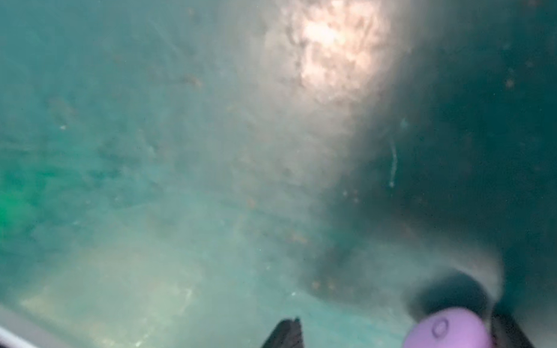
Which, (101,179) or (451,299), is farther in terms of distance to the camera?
(101,179)

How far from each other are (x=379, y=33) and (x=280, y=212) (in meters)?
0.049

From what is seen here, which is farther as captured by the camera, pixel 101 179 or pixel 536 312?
pixel 101 179

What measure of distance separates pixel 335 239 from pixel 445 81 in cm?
4.6

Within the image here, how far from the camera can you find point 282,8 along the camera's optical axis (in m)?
0.070

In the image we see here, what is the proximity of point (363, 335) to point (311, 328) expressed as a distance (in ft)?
0.051

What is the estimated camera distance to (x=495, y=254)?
7.8 cm

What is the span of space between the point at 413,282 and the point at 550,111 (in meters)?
0.050

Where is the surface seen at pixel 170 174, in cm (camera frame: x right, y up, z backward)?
(-2.4, 0.1, -11.0)

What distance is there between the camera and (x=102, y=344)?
181 mm

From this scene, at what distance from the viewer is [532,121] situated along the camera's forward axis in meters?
0.060

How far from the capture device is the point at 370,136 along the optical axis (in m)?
0.077

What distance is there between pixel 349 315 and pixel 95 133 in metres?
0.076

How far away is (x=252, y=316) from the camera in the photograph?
13.0cm

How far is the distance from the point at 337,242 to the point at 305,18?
0.163ft

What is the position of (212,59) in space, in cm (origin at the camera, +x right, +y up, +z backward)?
(-1.2, 2.1, -8.4)

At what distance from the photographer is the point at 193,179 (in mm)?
107

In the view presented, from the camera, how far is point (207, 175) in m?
0.104

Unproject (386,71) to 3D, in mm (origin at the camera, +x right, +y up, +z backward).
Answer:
(19, 17, -68)

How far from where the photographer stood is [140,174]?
0.114 metres

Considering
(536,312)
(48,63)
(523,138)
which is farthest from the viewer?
(48,63)

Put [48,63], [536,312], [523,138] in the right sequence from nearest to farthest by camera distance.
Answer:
[523,138] → [536,312] → [48,63]
